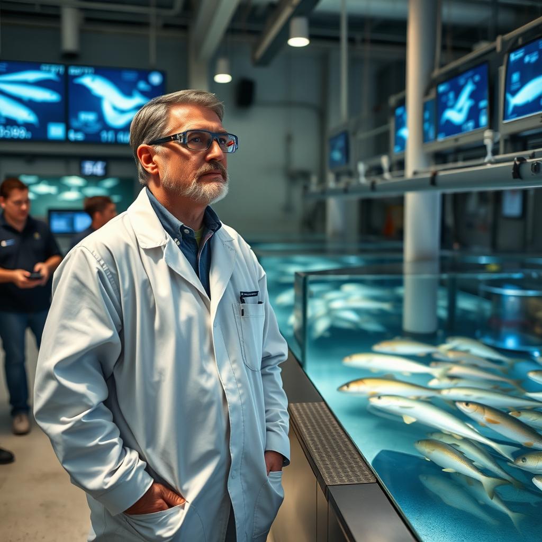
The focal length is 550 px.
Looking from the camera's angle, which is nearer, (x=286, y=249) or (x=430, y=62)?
(x=430, y=62)

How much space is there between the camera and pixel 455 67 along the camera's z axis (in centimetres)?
362

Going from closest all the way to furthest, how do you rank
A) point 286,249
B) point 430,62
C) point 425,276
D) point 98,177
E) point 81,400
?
point 81,400 < point 425,276 < point 430,62 < point 286,249 < point 98,177

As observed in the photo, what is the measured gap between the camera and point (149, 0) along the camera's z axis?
779 centimetres

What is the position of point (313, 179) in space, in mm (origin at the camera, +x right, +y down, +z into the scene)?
(594, -1295, 7793)

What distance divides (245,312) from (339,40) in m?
8.63

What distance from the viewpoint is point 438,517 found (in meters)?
1.42

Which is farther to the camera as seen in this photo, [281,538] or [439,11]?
[439,11]

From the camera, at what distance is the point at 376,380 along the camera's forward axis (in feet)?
7.63

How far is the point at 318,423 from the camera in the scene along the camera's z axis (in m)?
1.98

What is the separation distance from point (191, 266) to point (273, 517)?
0.70m

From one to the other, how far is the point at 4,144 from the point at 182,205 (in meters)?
7.65

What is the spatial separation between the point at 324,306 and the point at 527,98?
146 cm

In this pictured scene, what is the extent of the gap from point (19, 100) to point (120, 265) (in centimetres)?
679

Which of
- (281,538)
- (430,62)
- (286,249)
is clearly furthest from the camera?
(286,249)

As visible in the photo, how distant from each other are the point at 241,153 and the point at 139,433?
8439mm

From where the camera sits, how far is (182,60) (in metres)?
8.73

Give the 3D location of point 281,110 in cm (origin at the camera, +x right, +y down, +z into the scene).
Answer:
(18, -276, 951)

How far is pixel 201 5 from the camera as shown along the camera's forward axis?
650cm

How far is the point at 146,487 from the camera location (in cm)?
122

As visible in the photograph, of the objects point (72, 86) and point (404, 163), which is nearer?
point (404, 163)

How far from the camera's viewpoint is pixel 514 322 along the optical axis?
3.03 m

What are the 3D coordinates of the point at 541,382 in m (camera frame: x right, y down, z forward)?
(1.09, 0.45, 2.22)
